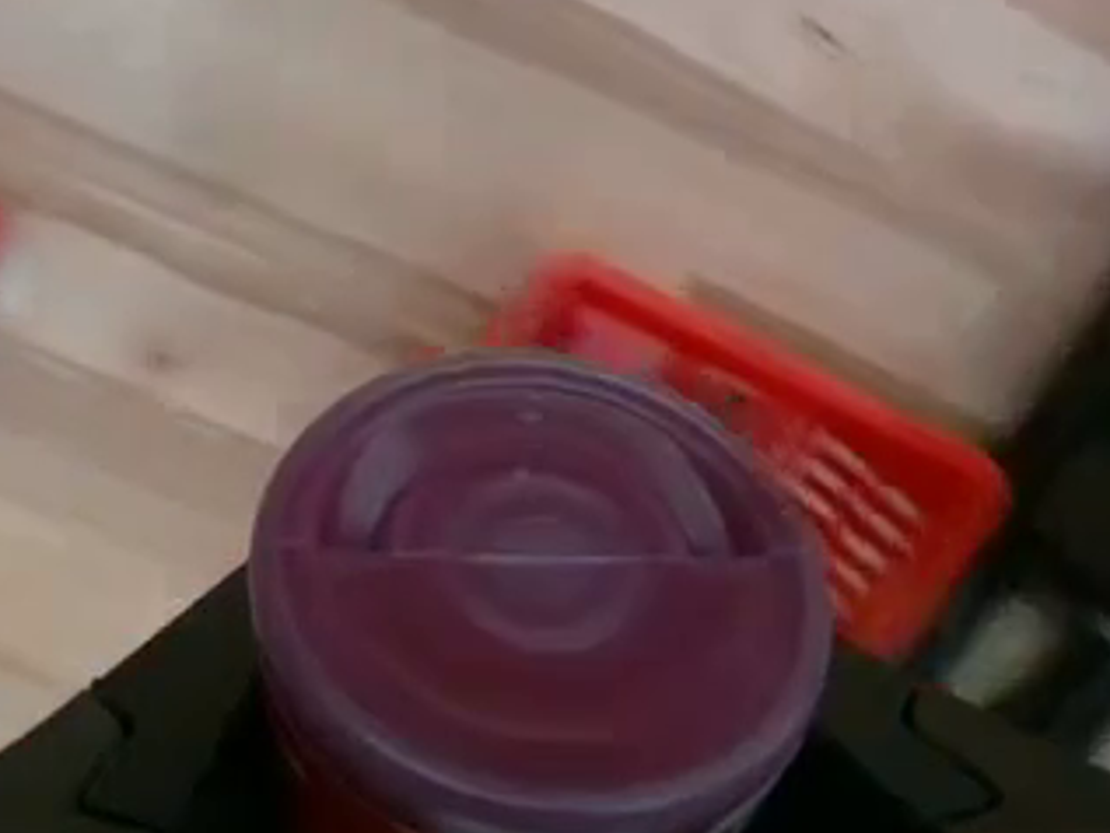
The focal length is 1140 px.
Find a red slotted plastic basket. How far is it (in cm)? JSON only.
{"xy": [898, 484], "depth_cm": 26.1}
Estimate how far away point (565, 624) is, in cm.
6.6
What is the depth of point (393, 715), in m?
0.062
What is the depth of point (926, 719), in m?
0.069
